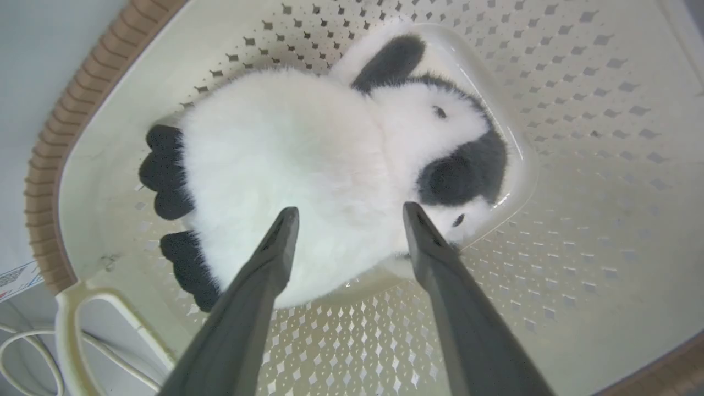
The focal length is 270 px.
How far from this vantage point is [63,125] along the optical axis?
142mm

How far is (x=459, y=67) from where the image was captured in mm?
213

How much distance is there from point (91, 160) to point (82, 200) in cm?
2.5

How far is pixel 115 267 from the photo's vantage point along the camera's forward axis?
0.524 feet

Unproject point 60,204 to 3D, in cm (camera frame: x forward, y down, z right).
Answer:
(14.6, -0.1, -16.4)

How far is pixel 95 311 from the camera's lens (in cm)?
30.6

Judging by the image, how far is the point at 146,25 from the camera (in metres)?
0.137

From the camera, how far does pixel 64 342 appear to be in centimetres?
12.5

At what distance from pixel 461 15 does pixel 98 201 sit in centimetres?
27.0

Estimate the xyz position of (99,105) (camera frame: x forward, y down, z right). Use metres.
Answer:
(0.149, -0.058, -0.144)

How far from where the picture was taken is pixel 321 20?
0.193m

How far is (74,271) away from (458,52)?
0.288m

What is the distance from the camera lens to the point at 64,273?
0.136 metres

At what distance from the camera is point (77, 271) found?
14.3 centimetres

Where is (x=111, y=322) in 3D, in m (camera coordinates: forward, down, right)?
(0.311, 0.137, -0.286)
